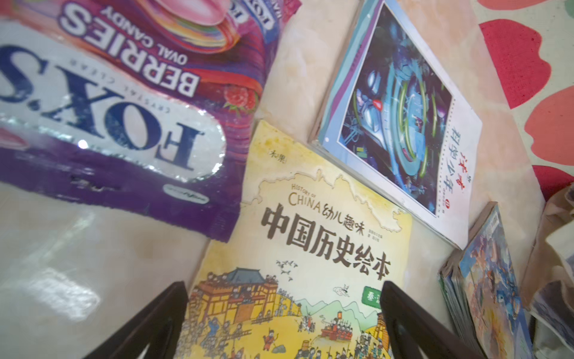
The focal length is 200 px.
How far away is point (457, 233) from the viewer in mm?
250

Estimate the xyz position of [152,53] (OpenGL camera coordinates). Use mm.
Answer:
(-63, 55, -96)

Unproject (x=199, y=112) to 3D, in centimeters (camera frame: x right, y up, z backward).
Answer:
(-4.3, 3.0, -10.2)

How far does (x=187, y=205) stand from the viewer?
0.11 metres

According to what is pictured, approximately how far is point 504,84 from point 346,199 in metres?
0.48

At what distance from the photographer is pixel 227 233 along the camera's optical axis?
0.408 ft

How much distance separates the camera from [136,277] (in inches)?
4.22

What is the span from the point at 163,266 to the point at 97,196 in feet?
0.15

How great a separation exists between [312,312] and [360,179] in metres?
0.11

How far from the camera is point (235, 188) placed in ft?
0.38

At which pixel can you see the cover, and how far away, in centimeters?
[311, 246], 15.9 centimeters

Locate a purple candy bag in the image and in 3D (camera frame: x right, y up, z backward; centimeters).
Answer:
(108,109), at (-7.5, 2.7, -8.5)

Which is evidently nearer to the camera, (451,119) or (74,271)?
(74,271)

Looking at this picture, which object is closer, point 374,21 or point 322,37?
point 322,37

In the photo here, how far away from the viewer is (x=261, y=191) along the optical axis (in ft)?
0.47

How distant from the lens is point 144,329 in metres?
0.07

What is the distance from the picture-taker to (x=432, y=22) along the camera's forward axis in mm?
265

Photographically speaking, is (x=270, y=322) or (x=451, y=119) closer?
(x=270, y=322)

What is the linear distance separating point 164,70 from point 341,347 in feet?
0.72
